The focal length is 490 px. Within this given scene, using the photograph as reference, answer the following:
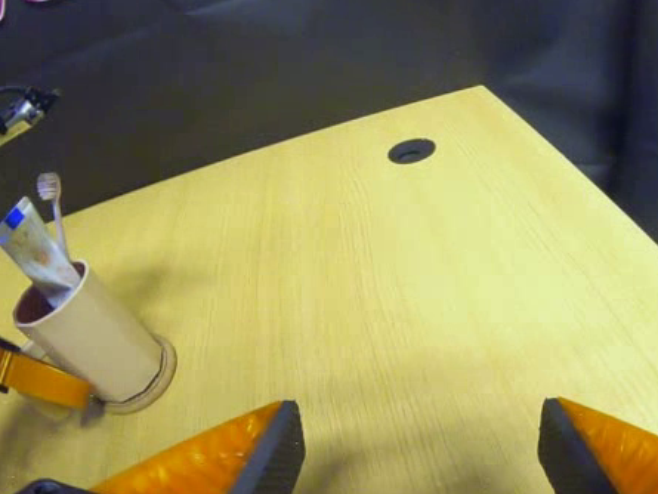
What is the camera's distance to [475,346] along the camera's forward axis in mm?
286

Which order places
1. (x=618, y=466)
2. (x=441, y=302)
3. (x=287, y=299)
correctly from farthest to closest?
(x=287, y=299) → (x=441, y=302) → (x=618, y=466)

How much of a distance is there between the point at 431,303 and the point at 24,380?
299 mm

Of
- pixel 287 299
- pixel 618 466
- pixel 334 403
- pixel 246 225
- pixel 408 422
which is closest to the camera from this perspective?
pixel 618 466

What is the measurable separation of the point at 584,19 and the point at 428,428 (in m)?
0.568

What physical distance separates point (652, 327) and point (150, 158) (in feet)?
2.031

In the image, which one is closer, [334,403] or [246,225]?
[334,403]

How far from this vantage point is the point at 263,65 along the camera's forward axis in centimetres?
53.8

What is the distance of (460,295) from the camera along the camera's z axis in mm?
326

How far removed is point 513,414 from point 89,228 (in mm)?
594

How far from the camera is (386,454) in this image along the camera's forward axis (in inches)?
9.68

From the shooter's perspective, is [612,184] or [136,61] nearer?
[136,61]

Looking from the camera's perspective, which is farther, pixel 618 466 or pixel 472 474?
pixel 472 474

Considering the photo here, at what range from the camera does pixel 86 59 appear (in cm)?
48.4

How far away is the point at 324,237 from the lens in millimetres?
432

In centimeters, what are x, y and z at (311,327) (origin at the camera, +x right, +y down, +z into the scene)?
(-1.4, 6.7, 34.7)

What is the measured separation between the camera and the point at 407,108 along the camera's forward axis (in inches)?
23.49

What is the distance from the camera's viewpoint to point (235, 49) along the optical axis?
514mm

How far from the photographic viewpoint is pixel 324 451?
0.851ft

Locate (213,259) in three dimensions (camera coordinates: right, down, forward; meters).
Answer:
(-0.114, 0.015, 0.459)

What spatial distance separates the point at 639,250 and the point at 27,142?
724 millimetres

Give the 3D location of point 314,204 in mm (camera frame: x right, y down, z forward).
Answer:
(-16, -48, 483)

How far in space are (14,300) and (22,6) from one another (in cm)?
40.7
